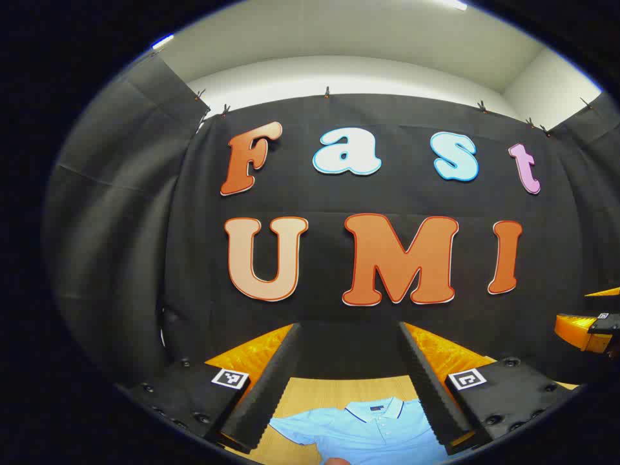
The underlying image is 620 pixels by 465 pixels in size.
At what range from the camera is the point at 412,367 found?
9.2 centimetres

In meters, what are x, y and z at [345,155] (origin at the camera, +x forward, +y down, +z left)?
(0.731, -0.335, -0.126)

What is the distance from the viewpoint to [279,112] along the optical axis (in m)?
0.887

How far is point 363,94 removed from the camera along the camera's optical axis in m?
0.804

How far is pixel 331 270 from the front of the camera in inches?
24.53

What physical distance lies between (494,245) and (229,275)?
3.244 ft

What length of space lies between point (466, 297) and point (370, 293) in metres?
0.348

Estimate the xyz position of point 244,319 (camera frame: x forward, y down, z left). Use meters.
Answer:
(0.672, 0.352, 0.254)

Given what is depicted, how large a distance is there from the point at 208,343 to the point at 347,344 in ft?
1.913

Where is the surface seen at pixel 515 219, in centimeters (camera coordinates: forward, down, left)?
(51.2, -6.8, -80.1)

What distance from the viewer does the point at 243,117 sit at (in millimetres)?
951

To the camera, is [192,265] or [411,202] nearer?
[411,202]

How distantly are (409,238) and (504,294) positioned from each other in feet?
1.586

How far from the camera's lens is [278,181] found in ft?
2.494

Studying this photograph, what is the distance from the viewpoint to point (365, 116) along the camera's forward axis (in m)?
0.763

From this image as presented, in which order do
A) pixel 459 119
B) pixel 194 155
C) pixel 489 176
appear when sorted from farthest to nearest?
pixel 194 155 > pixel 459 119 > pixel 489 176

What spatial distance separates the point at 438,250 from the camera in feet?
1.828

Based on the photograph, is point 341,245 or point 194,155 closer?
point 341,245

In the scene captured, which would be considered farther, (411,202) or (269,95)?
(269,95)

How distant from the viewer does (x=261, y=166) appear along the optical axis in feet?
2.637

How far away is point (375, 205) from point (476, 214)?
381mm

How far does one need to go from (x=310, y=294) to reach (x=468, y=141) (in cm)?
96.1

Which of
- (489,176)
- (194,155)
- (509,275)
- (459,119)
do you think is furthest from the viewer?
(194,155)
